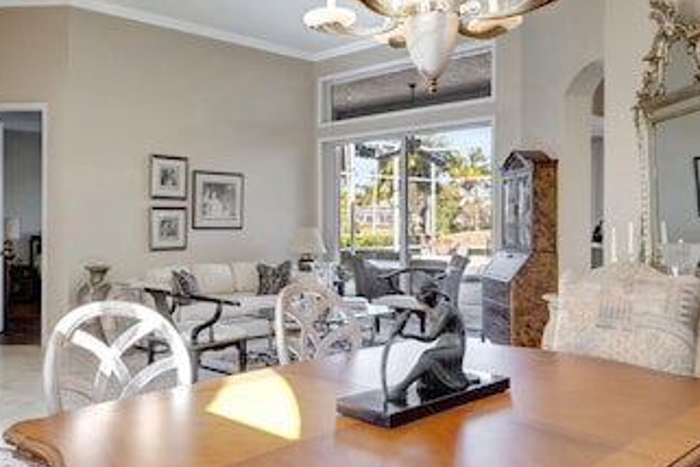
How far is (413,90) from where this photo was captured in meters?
7.46

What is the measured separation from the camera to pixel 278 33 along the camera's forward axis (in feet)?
23.4

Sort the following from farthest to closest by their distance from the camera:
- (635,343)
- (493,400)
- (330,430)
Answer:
(635,343) > (493,400) > (330,430)

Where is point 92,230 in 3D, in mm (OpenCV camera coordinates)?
(-2483, -27, 5780)

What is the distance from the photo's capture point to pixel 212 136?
6.90 metres

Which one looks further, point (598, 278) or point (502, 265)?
point (502, 265)

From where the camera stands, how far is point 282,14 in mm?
6458

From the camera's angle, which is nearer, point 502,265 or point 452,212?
point 502,265

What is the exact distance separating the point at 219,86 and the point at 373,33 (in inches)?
182

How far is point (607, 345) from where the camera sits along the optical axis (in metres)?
2.54

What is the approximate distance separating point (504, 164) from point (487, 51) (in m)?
1.33

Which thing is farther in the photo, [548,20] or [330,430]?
[548,20]

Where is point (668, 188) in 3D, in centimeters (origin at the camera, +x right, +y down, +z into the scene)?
(161, -25, 368)

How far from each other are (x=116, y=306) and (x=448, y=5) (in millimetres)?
1516

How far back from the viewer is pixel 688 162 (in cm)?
353

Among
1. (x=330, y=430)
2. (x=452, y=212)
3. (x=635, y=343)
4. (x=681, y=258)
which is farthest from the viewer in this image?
(x=452, y=212)

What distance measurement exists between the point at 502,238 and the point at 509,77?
5.09ft

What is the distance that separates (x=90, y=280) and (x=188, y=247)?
1.22 m

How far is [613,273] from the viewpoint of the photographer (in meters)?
2.58

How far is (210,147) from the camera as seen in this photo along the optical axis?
271 inches

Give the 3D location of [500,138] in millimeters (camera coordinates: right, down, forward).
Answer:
(1398, -936, 6529)

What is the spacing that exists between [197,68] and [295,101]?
5.05 feet

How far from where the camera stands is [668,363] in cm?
238
